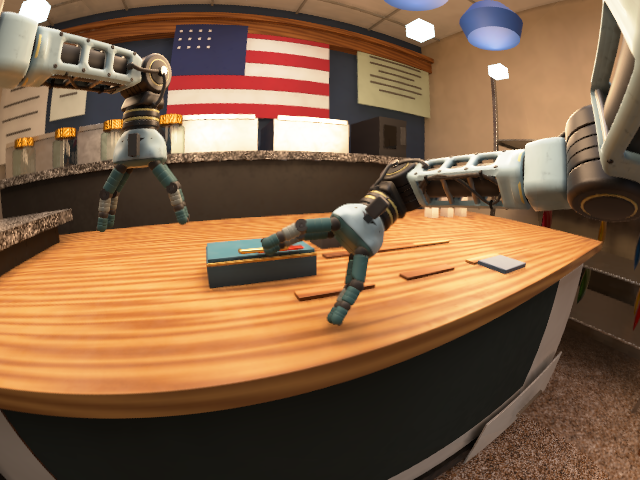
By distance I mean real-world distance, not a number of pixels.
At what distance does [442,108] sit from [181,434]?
3.602m

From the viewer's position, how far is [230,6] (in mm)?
2013

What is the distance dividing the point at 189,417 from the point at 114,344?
0.460 feet

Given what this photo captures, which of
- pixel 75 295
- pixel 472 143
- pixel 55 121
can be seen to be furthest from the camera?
pixel 472 143

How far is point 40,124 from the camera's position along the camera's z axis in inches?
56.77

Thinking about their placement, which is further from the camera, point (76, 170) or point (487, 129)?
point (487, 129)

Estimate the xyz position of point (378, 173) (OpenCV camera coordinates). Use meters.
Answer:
(0.419, -0.476, 1.928)

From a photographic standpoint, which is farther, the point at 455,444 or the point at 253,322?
the point at 455,444

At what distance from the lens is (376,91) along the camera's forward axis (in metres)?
2.685

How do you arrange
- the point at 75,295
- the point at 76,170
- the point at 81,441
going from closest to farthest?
the point at 81,441
the point at 75,295
the point at 76,170

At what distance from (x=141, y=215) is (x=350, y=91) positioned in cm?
242.6

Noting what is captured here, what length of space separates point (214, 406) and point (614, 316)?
2278mm

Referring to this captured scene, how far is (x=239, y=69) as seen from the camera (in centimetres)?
210.1

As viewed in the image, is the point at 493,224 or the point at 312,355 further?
the point at 493,224

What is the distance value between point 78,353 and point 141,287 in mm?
237

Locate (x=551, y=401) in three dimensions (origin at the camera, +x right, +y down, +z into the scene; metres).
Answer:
(1.329, 0.927, 1.010)

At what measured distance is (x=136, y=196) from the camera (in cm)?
133.9

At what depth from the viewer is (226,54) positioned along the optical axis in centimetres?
201.7

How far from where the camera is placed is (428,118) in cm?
312.9

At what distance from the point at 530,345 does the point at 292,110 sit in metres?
2.491

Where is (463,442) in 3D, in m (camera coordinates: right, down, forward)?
(0.562, 0.794, 0.786)

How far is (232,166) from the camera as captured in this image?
1.531 metres

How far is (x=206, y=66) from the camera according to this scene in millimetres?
1980
